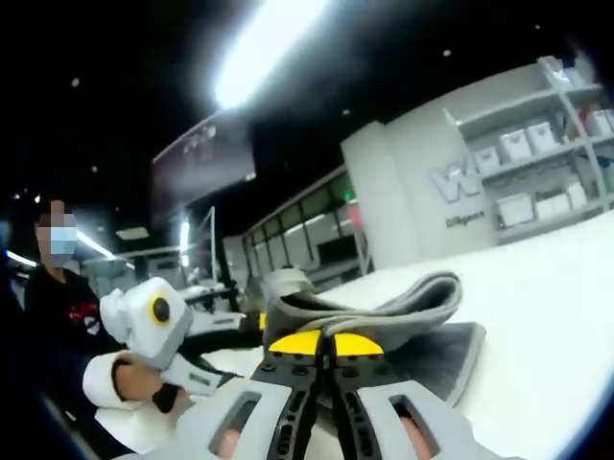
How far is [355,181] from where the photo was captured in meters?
2.886

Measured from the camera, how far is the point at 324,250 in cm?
401.6

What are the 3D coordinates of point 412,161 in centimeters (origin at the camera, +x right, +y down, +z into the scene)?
(125.2, -105.5, 242.4)

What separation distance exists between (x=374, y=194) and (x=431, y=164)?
2.937ft

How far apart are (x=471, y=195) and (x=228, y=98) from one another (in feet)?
9.189

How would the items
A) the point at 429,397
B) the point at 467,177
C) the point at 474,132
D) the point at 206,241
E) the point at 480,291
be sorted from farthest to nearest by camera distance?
the point at 467,177
the point at 474,132
the point at 206,241
the point at 480,291
the point at 429,397

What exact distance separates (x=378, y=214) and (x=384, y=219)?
4.58 inches

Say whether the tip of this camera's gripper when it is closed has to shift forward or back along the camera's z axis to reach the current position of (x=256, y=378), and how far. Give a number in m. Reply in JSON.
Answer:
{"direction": "back", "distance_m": 0.060}

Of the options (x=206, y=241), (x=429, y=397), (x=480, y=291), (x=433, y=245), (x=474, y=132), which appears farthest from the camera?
(x=433, y=245)

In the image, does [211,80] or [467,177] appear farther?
[467,177]

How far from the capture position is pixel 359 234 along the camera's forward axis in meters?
2.805

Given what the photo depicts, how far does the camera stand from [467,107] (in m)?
1.680

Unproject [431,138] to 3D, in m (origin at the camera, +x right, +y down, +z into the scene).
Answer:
(1.477, -1.336, 2.170)

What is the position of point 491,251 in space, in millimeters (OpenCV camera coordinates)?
(694, 50, 606)

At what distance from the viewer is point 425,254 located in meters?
2.428

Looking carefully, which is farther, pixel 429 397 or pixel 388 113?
pixel 388 113

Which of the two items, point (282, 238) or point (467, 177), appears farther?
point (282, 238)

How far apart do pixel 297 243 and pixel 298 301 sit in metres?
4.934

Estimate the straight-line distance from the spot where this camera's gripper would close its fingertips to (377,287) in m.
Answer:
0.622

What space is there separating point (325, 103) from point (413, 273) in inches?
96.71

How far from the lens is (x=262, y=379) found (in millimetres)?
67

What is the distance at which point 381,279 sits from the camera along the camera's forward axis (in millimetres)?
827

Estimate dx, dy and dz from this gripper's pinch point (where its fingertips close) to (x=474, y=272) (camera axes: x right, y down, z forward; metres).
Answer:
(0.431, 0.040, 0.328)

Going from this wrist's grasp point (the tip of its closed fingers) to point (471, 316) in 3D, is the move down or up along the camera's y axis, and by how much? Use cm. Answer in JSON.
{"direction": "down", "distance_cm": 6.8}

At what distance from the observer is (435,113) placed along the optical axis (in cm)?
204.1

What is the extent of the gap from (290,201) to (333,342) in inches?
203.29

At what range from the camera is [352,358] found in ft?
0.266
